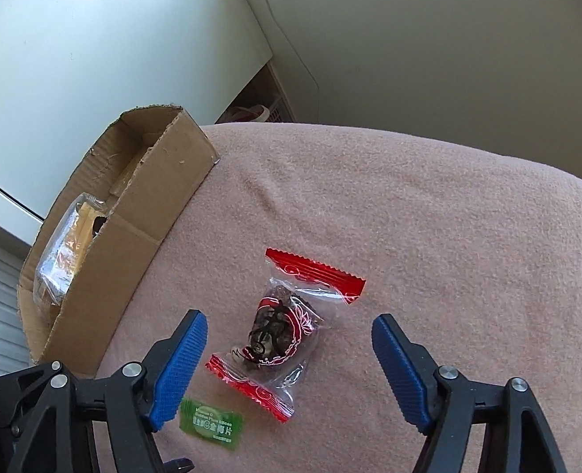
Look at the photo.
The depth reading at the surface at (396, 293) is 139 millimetres.
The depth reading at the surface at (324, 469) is 105 millimetres.
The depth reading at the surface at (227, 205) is 208 millimetres.
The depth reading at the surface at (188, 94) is 443 millimetres.
